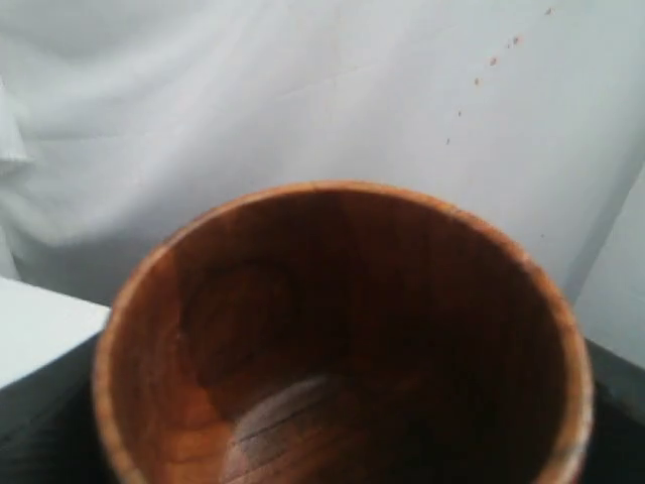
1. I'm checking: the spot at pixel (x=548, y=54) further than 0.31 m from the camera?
Yes
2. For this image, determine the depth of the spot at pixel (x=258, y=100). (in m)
Looks like 0.600 m.
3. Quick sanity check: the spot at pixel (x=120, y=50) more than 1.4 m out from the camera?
No
